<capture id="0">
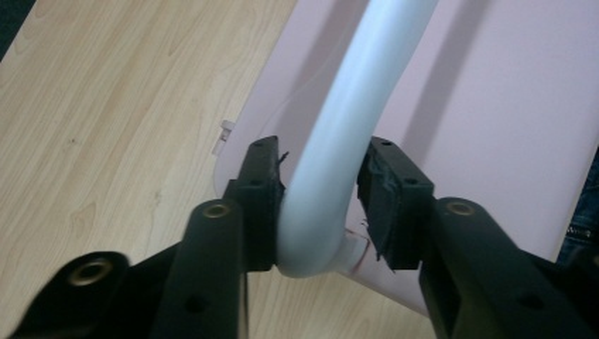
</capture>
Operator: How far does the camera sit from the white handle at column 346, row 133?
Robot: It's 8.8 cm away.
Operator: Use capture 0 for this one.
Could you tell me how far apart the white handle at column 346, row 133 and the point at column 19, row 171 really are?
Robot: About 39.3 cm apart.
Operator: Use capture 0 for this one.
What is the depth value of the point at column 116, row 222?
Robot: I'd estimate 30.5 cm.
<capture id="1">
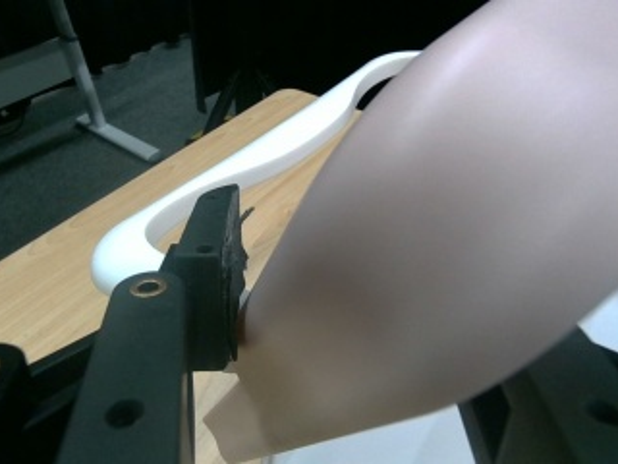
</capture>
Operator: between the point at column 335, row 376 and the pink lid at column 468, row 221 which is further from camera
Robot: The point at column 335, row 376 is deeper.
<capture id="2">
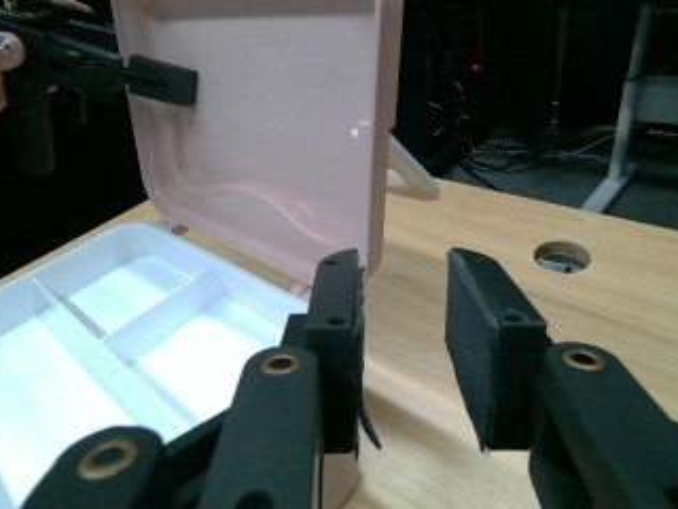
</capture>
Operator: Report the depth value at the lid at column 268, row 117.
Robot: Maybe 27.7 cm.
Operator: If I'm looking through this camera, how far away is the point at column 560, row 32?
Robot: 180.7 cm or so.
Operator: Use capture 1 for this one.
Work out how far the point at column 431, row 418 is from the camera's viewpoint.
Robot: I'd say 19.5 cm.
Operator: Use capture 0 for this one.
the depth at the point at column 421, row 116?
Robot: Roughly 17.6 cm from the viewpoint.
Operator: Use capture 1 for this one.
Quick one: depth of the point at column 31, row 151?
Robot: Approximately 167.5 cm.
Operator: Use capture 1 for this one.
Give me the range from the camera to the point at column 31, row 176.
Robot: Roughly 154.8 cm.
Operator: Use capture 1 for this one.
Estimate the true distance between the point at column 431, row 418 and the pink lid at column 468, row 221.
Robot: Somewhere around 17.0 cm.
